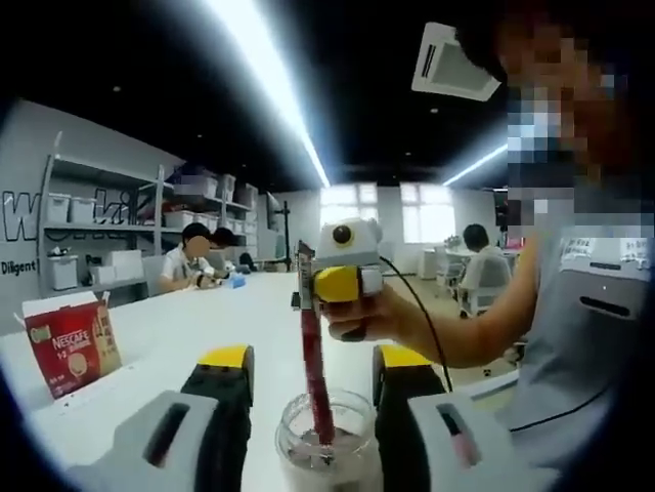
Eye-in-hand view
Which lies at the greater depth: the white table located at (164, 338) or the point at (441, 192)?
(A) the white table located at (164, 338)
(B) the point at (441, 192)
B
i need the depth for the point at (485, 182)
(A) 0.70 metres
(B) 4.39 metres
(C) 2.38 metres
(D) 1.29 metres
B
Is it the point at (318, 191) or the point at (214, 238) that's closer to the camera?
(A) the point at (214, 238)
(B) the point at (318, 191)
A
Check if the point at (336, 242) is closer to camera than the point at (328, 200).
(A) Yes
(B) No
A
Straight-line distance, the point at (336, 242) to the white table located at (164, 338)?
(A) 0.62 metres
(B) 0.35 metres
A
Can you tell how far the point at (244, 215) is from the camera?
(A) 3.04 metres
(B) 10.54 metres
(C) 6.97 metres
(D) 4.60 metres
D
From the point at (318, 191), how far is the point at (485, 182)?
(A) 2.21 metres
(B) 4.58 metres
B
